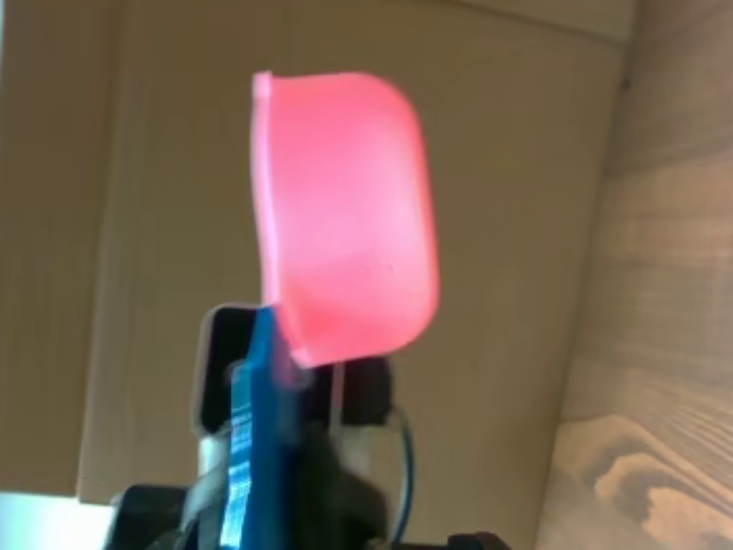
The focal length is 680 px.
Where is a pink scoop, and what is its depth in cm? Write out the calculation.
Position in the image: (346, 236)
Edge pixels: (328, 76), (359, 356)
Apparent span = √((359 − 328)² + (356 − 76)²) = 282 px
Actual span ≈ 6.2 cm
Depth = focal length × actual span / apparent span = 680 × 6.2 / 282 = 15.0 cm
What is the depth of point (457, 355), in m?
0.858
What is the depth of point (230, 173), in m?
0.796
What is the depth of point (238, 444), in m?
0.102
